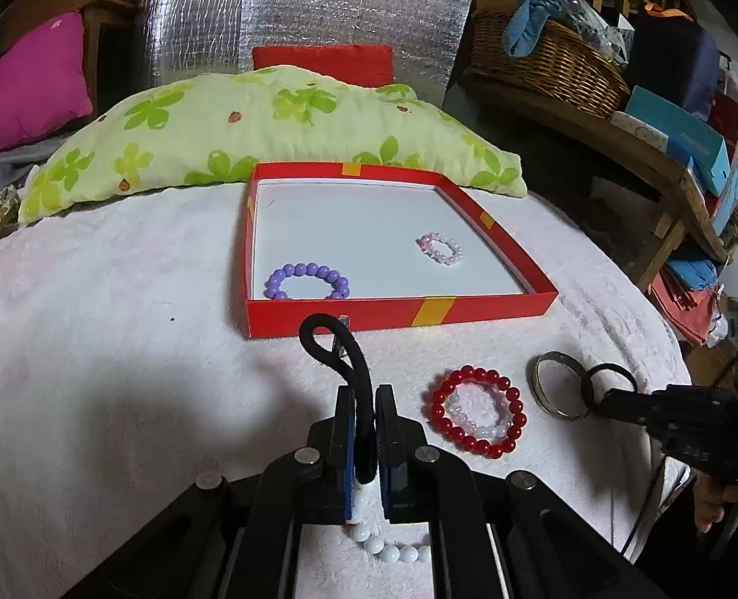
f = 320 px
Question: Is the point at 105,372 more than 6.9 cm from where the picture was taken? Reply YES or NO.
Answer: YES

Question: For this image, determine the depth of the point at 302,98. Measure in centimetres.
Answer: It's 38.8 cm away.

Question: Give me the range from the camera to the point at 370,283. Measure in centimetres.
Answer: Looks like 25.1 cm.

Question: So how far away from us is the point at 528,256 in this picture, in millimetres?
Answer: Somewhere near 292 mm.

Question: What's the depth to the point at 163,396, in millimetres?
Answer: It's roughly 149 mm from the lens.

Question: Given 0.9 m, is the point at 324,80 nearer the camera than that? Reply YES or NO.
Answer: YES

